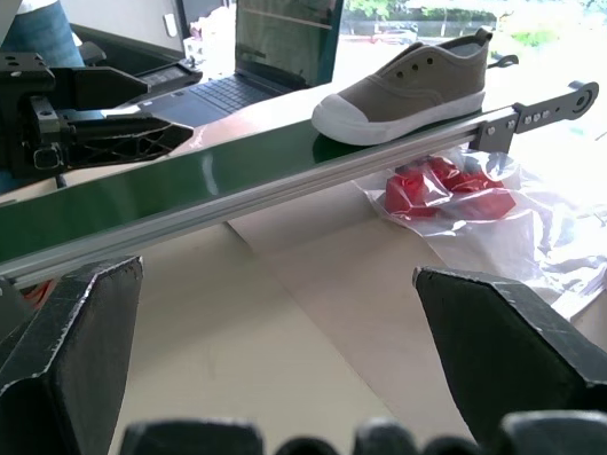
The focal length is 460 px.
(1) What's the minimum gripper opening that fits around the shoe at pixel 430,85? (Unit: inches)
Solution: 2.3 in
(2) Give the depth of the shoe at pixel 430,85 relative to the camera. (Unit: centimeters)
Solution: 36.8 cm
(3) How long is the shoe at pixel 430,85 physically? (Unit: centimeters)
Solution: 15.2 cm
